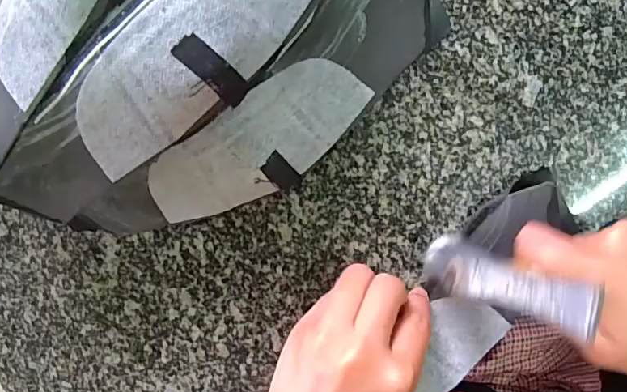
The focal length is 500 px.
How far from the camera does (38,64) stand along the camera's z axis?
21.9 cm

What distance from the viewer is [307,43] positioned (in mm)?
280

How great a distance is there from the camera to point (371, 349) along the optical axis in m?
0.23

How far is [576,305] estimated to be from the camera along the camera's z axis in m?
0.17

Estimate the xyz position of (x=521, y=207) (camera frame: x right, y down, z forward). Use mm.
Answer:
(130, 5, 291)

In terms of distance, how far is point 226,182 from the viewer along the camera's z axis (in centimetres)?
27.9

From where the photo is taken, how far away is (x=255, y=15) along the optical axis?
0.771 ft

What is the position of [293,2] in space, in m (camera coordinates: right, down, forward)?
(-0.010, -0.104, 0.252)

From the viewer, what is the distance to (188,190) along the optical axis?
0.29 m

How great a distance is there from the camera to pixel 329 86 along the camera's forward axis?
0.29 m

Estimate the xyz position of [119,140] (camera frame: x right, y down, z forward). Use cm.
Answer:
(-9.9, -3.0, 24.1)

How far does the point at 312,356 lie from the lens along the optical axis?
24.1 cm
